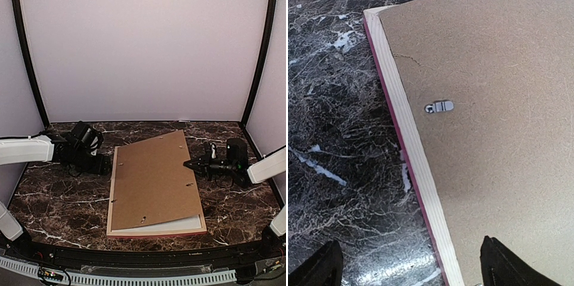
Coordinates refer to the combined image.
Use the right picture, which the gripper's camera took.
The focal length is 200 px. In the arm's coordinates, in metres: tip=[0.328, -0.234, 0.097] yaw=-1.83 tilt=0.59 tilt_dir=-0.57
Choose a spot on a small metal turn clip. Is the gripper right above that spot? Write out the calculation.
Small metal turn clip: pixel (439, 107)
Spot straight below the gripper: (392, 218)
Gap right in the picture ≈ 0.041 m
Gap up in the picture ≈ 0.097 m
Picture right, in the arm's axes = (cos(yaw), sin(yaw)) = (cos(-1.83), sin(-1.83)) = (-0.256, -0.967)
Picture up, in the arm's axes = (-sin(yaw), cos(yaw)) = (0.967, -0.256)
Move = gap right × picture right + gap up × picture up = 0.041 × (-0.256, -0.967) + 0.097 × (0.967, -0.256) = (0.083, -0.064) m
New position = tip + move = (0.328, -0.234) + (0.083, -0.064) = (0.411, -0.298) m
Length of the move = √(0.083² + (-0.064)²) = 0.105 m
Lined up (within 0.02 m)? 0.105 ≥ 0.02, so no
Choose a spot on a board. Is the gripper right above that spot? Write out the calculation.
Board: pixel (508, 119)
Spot straight below the gripper: (392, 218)
Gap right in the picture ≈ 0.112 m
Gap up in the picture ≈ 0.089 m
Picture right, in the arm's axes = (cos(yaw), sin(yaw)) = (cos(-1.83), sin(-1.83)) = (-0.256, -0.967)
Picture up, in the arm's axes = (-sin(yaw), cos(yaw)) = (0.967, -0.256)
Move = gap right × picture right + gap up × picture up = 0.112 × (-0.256, -0.967) + 0.089 × (0.967, -0.256) = (0.057, -0.131) m
New position = tip + move = (0.328, -0.234) + (0.057, -0.131) = (0.385, -0.365) m
Length of the move = √(0.057² + (-0.131)²) = 0.143 m
Lined up (within 0.02 m)? 0.143 ≥ 0.02, so no
